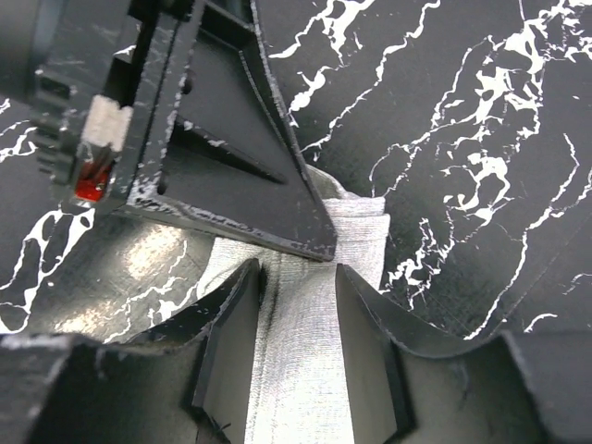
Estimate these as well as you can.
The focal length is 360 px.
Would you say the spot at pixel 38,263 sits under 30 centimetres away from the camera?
Yes
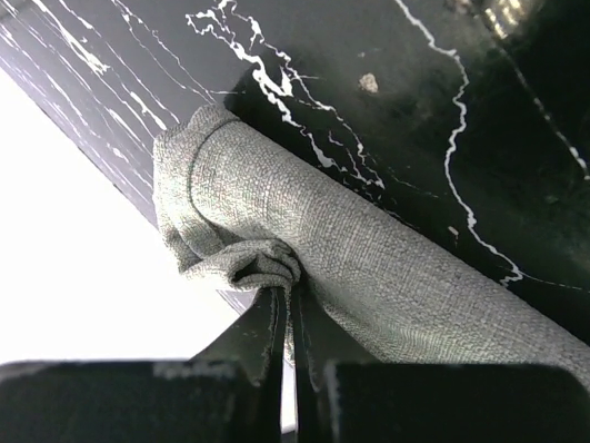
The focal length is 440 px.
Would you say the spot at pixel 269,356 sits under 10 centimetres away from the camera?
Yes
